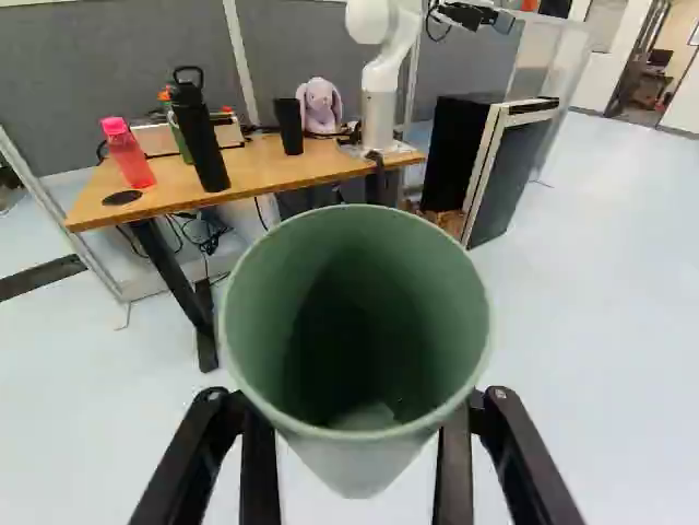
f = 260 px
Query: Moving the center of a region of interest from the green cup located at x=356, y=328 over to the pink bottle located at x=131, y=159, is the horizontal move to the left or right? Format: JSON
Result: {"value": "left"}
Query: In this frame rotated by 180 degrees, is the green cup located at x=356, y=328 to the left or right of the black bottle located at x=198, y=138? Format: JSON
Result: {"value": "left"}
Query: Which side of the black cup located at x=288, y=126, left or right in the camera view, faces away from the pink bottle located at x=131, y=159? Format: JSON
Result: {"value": "right"}
